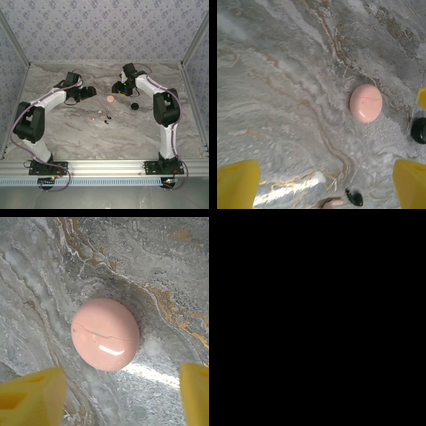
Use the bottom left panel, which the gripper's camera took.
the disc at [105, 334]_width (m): 0.05
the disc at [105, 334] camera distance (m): 0.14
